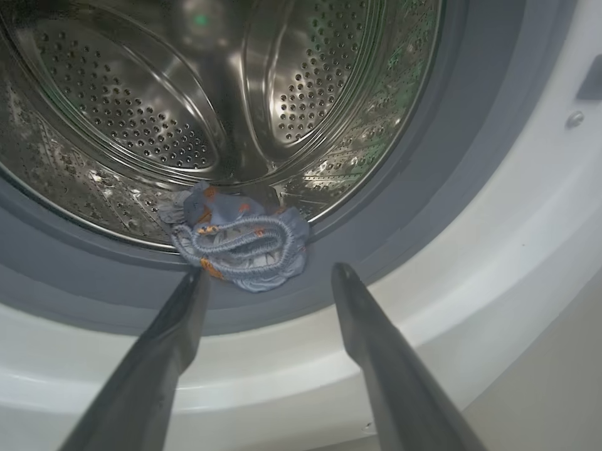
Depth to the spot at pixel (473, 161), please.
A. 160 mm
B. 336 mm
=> A
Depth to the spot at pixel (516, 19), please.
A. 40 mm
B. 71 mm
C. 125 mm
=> C
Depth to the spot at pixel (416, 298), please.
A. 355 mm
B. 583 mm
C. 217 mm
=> C
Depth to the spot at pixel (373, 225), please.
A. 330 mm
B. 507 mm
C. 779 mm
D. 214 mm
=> D
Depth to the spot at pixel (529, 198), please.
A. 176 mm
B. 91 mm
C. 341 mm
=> A
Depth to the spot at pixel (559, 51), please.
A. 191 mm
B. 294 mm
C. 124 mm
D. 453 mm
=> C
